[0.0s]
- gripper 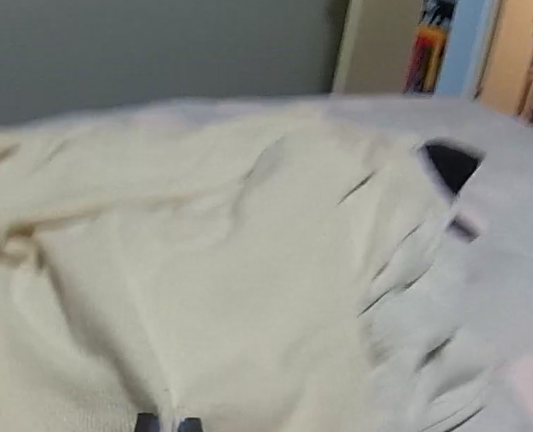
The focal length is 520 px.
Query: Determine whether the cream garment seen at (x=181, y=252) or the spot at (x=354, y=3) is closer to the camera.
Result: the cream garment seen at (x=181, y=252)
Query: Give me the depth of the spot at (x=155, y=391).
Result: 6.1 inches
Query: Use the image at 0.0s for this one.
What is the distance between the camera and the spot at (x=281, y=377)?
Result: 7.8 inches
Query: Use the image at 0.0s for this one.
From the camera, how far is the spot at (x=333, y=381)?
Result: 8.2 inches
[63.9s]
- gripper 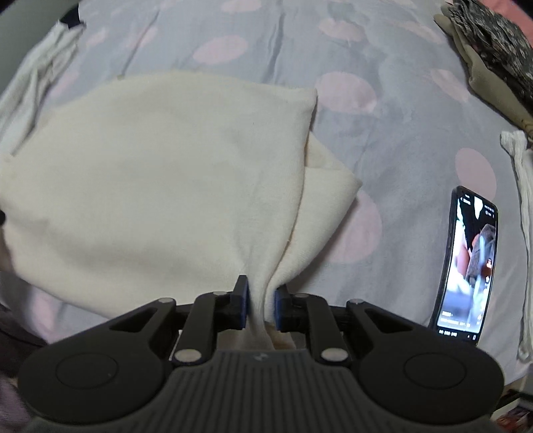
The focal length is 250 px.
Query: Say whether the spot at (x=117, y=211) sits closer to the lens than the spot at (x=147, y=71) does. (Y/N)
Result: Y
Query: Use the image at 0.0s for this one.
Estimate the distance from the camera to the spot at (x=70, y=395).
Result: 6.2 inches
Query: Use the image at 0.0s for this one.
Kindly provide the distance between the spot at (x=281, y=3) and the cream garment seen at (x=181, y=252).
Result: 70.6 inches
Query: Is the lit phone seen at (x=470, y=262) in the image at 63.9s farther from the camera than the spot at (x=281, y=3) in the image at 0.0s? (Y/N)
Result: N
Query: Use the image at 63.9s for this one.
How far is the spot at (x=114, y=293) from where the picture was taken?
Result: 6.5 inches
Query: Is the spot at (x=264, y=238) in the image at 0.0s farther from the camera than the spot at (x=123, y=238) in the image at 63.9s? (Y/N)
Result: Y
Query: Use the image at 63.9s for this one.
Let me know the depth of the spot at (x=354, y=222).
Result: 7.9 inches
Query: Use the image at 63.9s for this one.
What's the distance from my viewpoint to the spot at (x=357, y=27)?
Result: 10.6 inches
